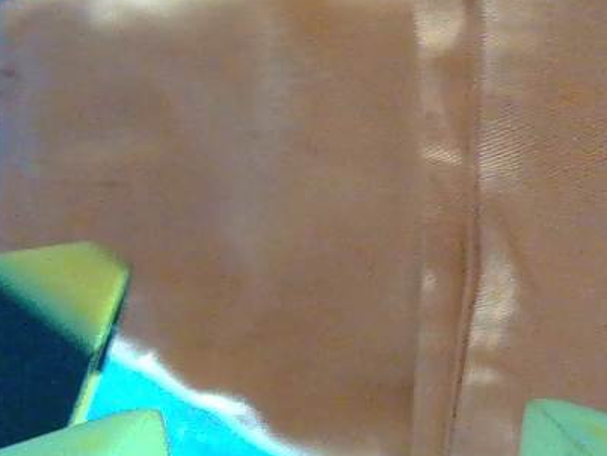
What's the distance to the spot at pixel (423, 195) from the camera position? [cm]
23.2
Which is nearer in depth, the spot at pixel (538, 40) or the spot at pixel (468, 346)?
spot at pixel (538, 40)
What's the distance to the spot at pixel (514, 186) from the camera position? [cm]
20.9
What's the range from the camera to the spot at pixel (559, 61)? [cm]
19.0
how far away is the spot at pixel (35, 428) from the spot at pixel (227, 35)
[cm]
20.2
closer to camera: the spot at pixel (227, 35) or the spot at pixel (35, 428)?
spot at pixel (35, 428)
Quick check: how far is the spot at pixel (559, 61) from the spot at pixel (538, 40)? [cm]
1.0
